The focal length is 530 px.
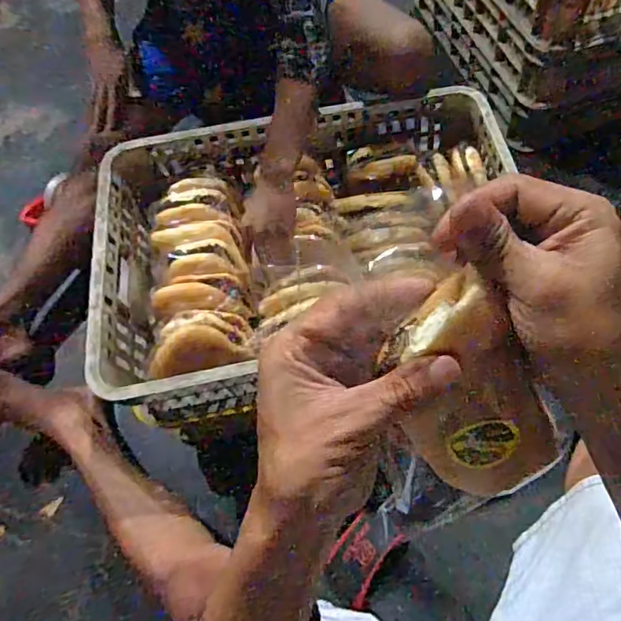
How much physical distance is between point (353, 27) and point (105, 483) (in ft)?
2.445

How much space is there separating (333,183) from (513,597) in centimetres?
63.0

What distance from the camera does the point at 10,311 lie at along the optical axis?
3.453ft

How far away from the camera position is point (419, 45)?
30.32 inches

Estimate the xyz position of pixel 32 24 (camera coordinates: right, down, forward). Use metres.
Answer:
(-0.711, -0.755, 1.448)

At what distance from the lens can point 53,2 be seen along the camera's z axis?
4.785 feet

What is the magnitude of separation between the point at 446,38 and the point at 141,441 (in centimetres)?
103.4

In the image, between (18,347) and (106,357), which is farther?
(18,347)

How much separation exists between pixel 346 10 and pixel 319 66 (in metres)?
0.089

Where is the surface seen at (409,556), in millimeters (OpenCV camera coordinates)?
(150, 352, 787)

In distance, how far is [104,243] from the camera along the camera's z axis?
2.558 feet

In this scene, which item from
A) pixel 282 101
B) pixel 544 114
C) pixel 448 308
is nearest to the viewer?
pixel 448 308

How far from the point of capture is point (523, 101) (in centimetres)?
94.6

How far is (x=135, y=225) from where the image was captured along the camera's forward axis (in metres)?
0.849

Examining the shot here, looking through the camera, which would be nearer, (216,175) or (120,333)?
(120,333)

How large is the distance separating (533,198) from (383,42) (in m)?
0.661

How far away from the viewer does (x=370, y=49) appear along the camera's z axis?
77.9cm

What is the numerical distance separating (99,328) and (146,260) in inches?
6.36

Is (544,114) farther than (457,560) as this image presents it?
Yes

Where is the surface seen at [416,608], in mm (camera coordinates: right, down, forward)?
(153, 410, 756)

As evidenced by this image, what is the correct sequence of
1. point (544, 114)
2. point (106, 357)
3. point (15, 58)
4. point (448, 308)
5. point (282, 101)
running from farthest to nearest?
point (15, 58)
point (544, 114)
point (282, 101)
point (106, 357)
point (448, 308)

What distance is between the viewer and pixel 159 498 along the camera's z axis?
803 mm

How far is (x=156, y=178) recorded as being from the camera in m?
0.860
